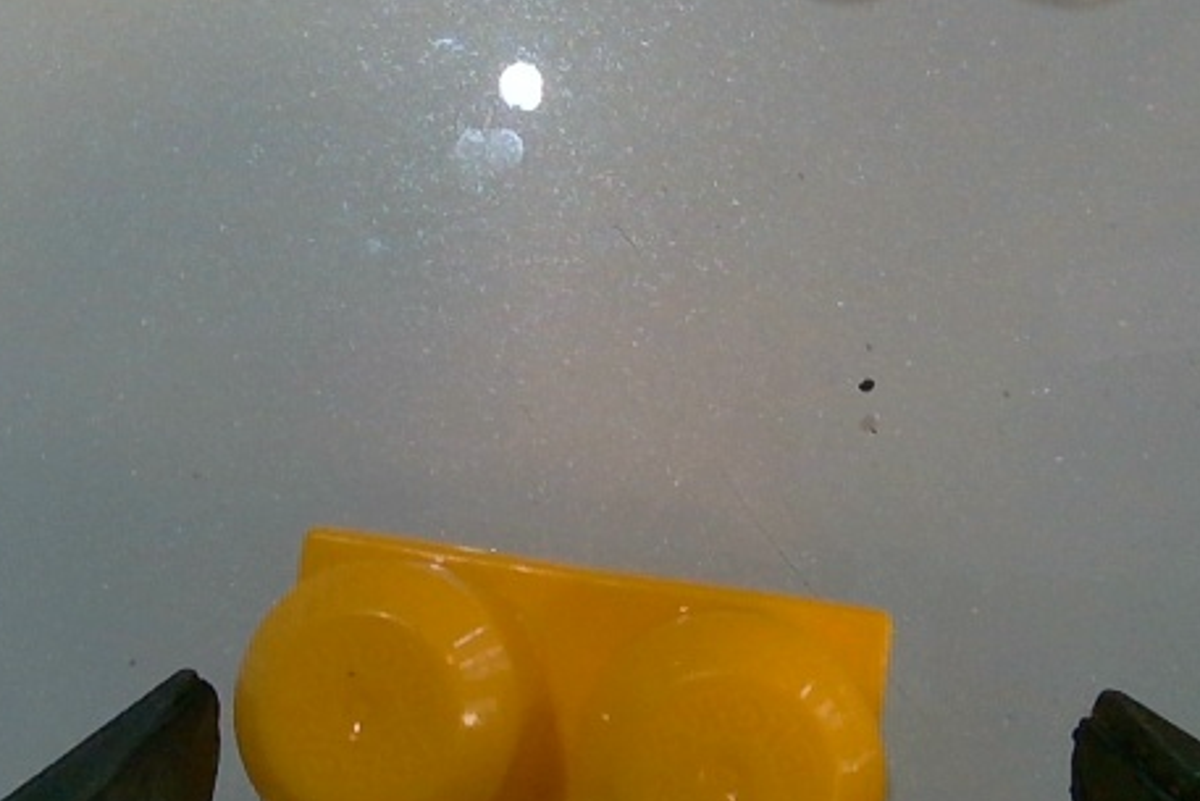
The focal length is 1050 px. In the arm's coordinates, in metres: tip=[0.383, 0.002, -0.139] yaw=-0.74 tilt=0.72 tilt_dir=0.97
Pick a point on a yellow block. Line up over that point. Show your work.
Yellow block: pixel (563, 731)
Spot straight below the gripper: (638, 715)
Gap right in the image ≈ -0.007 m
Gap up in the image ≈ -0.001 m
Image right, in the arm's axes = (cos(yaw), sin(yaw)) = (cos(-0.74), sin(-0.74)) = (0.738, -0.674)
Image up, in the arm's axes = (-sin(yaw), cos(yaw)) = (0.674, 0.738)
Move = gap right · image right + gap up · image up = -0.007 · (0.738, -0.674) + (-0.001) · (0.674, 0.738) = (-0.006, 0.004) m
New position = tip + move = (0.383, 0.002) + (-0.006, 0.004) = (0.377, 0.006) m
Length of the move = √((-0.006)² + 0.004²) = 0.007 m
Lined up to begin with (within 0.02 m)? 0.007 < 0.02, so yes
